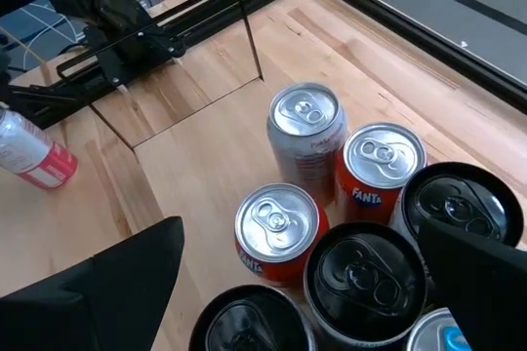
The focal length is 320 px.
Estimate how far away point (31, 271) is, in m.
0.403
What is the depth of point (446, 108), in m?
0.425
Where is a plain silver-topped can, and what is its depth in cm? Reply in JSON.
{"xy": [436, 335], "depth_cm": 15.0}
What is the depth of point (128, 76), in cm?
53.7
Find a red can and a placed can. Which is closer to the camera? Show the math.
Red can: at (280, 224), depth ≈ 20.2 cm
Placed can: at (3, 136), depth ≈ 37.3 cm
Compare the depths: 20.2 < 37.3
Answer: red can
